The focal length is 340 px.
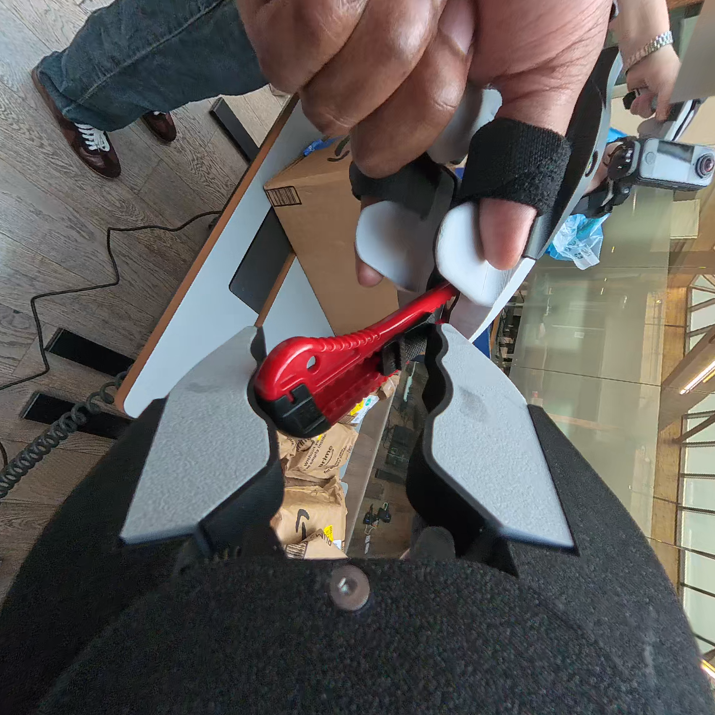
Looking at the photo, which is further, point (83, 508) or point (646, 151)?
point (646, 151)

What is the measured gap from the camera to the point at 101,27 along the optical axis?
0.65 meters

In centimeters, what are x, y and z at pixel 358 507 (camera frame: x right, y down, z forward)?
(0.3, 124.3, 281.3)

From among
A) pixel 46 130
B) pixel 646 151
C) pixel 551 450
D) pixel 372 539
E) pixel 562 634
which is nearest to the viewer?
pixel 562 634

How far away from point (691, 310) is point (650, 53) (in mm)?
3895

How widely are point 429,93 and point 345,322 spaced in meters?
0.79

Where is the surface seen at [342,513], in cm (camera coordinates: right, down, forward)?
(-3.7, 35.4, 77.1)

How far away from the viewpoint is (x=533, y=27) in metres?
0.09

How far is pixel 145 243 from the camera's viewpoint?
1150mm

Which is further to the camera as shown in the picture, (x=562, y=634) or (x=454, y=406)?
(x=454, y=406)

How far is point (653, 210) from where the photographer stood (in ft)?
9.47

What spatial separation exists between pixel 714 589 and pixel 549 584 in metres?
4.34

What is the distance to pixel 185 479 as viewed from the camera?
6.8cm

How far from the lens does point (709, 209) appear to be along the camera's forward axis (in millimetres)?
2789

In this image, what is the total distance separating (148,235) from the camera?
1154mm

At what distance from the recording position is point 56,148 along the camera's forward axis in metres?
0.92

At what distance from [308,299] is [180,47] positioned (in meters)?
0.52

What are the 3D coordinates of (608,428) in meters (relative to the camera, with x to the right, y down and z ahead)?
(1.708, 0.489, 2.372)

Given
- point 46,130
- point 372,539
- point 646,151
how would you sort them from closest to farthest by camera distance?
point 646,151
point 46,130
point 372,539

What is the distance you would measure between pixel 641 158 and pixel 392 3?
1.587 feet

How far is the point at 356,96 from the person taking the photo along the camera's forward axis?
0.317 ft

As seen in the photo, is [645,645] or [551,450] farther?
[551,450]

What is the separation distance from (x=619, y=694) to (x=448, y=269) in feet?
0.36
